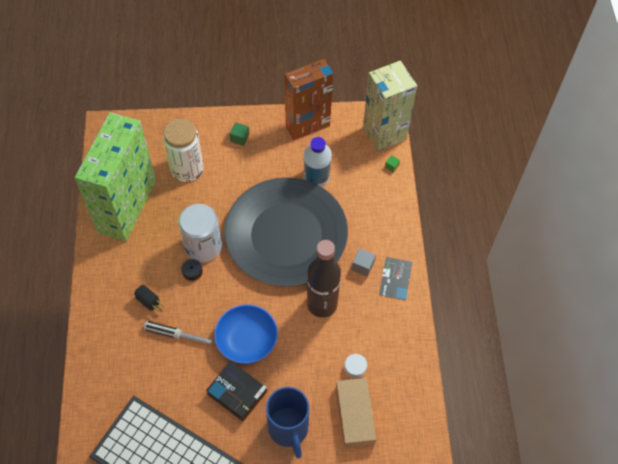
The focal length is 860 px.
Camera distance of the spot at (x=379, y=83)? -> 1.69 m.
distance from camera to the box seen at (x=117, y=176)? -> 1.58 m.
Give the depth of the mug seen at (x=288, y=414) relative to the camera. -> 1.56 m.
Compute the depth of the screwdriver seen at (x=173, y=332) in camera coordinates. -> 1.61 m.
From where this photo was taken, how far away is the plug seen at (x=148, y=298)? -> 1.63 m.
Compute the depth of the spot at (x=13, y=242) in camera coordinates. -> 2.66 m.
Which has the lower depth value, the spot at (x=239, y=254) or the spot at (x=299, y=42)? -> The spot at (x=239, y=254).
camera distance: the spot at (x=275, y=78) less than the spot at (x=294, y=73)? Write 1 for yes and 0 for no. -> 0
